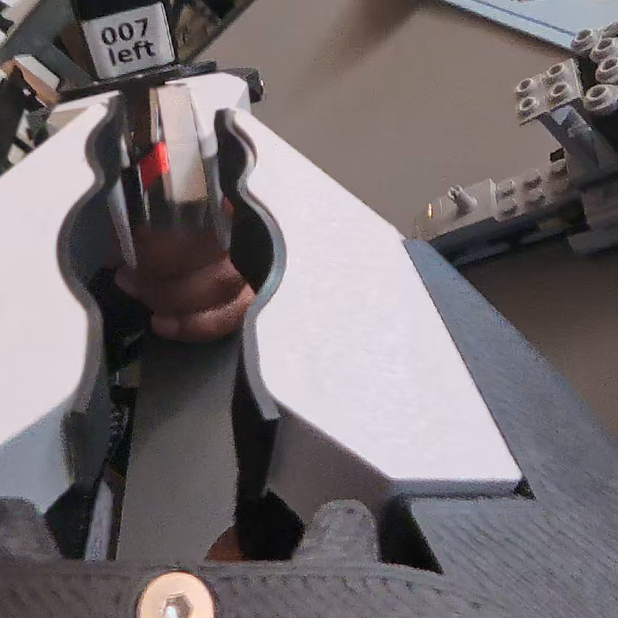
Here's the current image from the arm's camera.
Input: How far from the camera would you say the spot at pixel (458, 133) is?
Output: 10.8 inches
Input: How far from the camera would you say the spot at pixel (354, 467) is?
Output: 2.9 inches
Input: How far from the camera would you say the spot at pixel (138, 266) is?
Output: 10.5 inches
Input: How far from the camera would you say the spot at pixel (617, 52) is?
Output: 6.7 inches
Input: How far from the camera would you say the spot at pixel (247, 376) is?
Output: 3.1 inches
